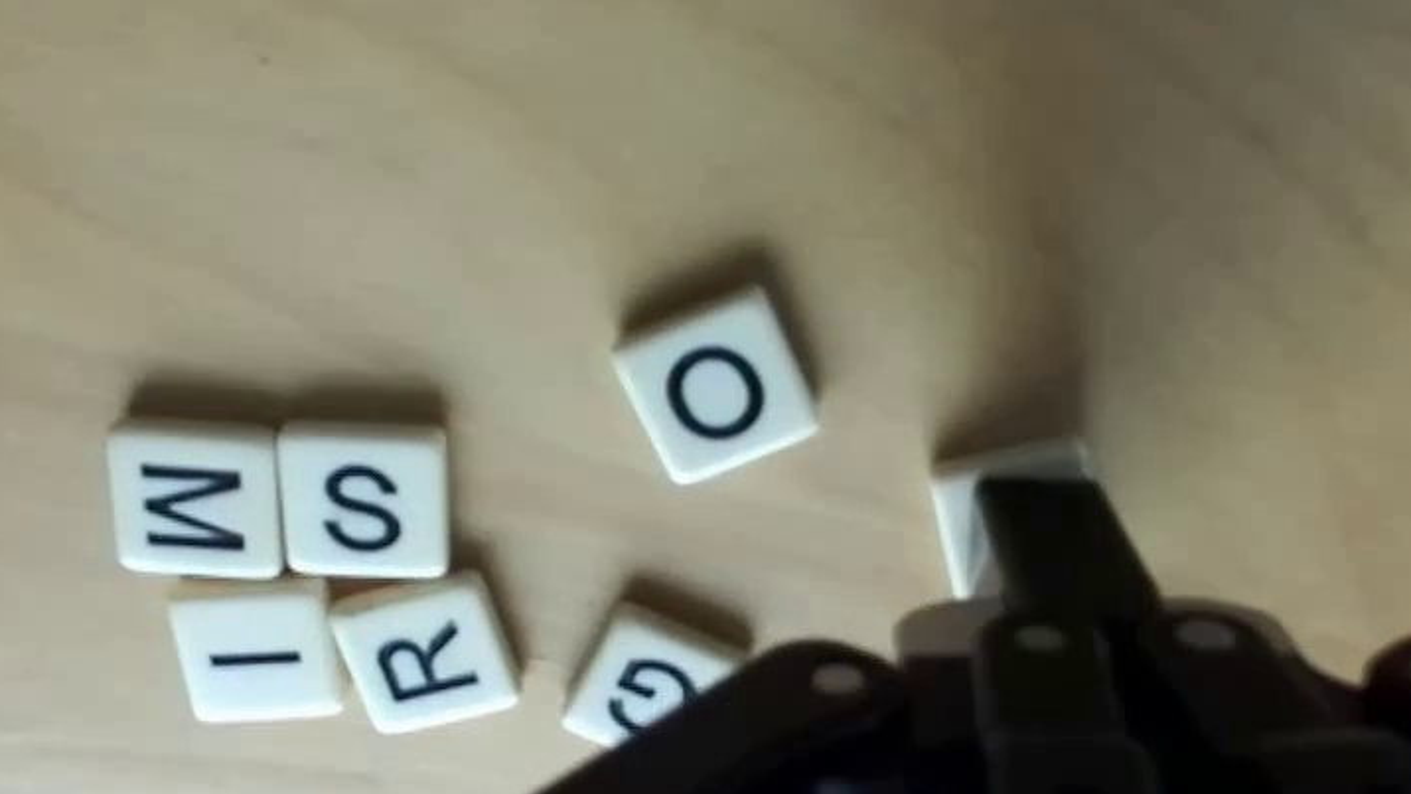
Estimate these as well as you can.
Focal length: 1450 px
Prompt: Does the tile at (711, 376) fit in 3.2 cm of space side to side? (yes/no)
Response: Yes.

